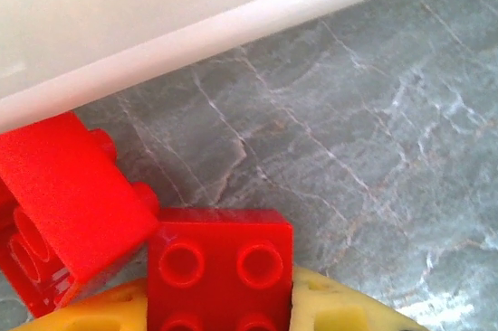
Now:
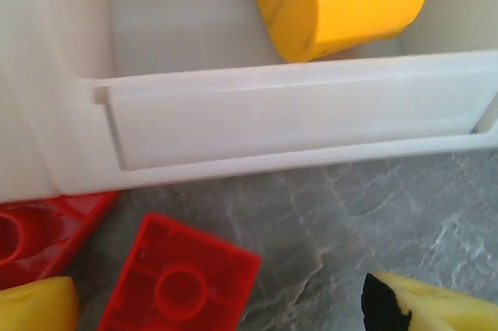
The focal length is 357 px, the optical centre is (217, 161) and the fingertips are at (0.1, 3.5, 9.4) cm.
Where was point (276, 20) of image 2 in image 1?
out of view
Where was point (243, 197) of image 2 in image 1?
[138, 89]
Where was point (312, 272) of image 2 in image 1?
[234, 164]
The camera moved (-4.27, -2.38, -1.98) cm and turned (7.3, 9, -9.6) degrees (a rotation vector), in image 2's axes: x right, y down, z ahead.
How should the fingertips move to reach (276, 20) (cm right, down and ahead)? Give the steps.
Same point in image 1: out of view, so can't triangulate
Estimated depth ≈ 10.7 cm
Right of the camera = (x - centre x) · depth / focal length = (276 - 217) · 10.7 / 357 = 1.8 cm
Down from the camera = (y - centre y) · depth / focal length = (20 - 161) · 10.7 / 357 = -4.2 cm
From the fingertips = (right, down, depth) - fingertips = (1.8, -4.2, 10.7) - (0.1, 3.5, 9.4) = (1.7, -7.7, 1.3) cm
Would closing now pinch that exact spot? no
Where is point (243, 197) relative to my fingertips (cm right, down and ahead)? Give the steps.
Same point in image 1: (138, 89)
Lens distortion: small
Without the rotation = (138, 89) rotated by (-7.3, -9, 9.6) degrees = (89, 116)
Parallax in x = 89 - 243 = -154 px
Pixels from centre = 89 - 217 = -128 px
Depth = (focal length · move right - pixels from centre · move ahead) / parallax = (357 · (-4.27) - (-128) · (-1.98)) / (-154) = (-1524.39 - 253.44) / (-154) = -1777.83 / (-154) = 11.5 cm
Right of the camera = (x - centre x) · depth / focal length = (243 - 217) · 11.5 / 357 = 0.8 cm
Down from the camera = (y - centre y) · depth / focal length = (197 - 161) · 11.5 / 357 = 1.2 cm
From the fingertips = (right, down, depth) - fingertips = (0.8, 1.2, 11.5) - (0.1, 3.5, 9.4) = (0.7, -2.3, 2.1) cm
Would closing now pinch that exact spot? no
